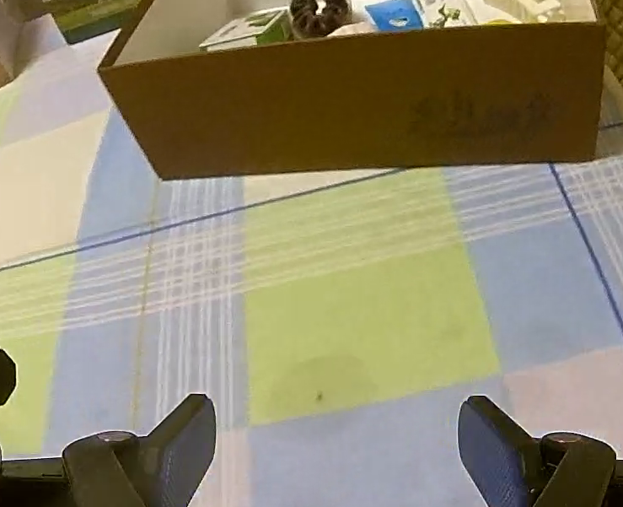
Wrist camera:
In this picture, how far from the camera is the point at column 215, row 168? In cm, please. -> 47.5 centimetres.
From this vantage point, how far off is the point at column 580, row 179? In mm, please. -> 395 millimetres.
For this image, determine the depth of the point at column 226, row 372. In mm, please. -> 374 millimetres.
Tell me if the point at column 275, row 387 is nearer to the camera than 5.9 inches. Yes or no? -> No.
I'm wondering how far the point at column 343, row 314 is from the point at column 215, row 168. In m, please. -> 0.167 metres.
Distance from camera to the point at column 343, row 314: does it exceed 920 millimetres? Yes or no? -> No.
